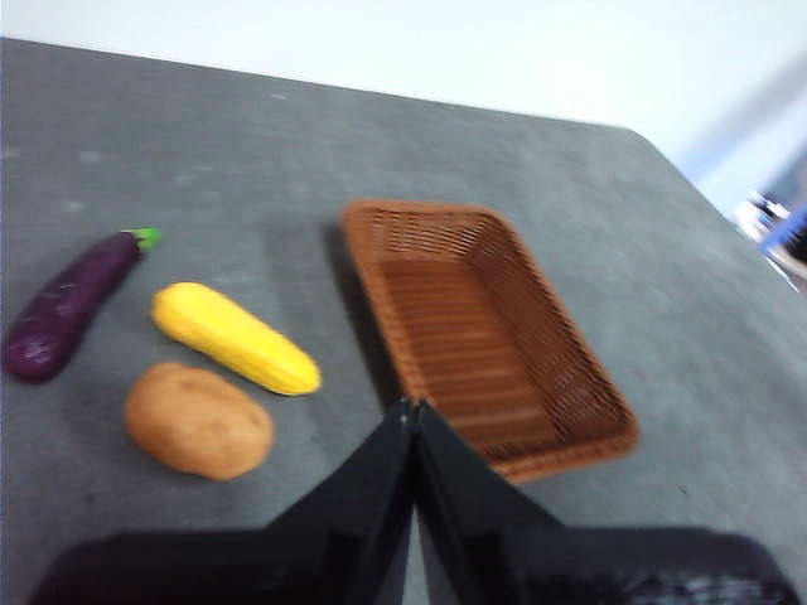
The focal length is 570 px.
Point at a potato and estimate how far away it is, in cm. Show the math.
Position in the image: (194, 421)
Opposite edges: (135, 384), (260, 463)
Size in pixels = sqrt((260 - 135)**2 + (463 - 384)**2) = 148 px
Physical size ~ 9.2 cm
Distance = focal length * physical size / size in pixels = 570 * 9.2 / 148 = 35.4 cm
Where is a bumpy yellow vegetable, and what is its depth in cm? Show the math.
Position in the image: (194, 314)
Opposite edges: (157, 294), (320, 382)
Size in pixels = sqrt((320 - 157)**2 + (382 - 294)**2) = 185 px
Physical size ~ 13.5 cm
Distance = focal length * physical size / size in pixels = 570 * 13.5 / 185 = 41.6 cm
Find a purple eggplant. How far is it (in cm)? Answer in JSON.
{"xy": [43, 339], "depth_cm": 36.6}
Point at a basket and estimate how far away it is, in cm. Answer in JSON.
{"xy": [486, 345], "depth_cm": 55.3}
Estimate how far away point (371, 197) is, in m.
0.656
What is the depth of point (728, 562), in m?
0.053
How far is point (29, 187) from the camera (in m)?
0.485
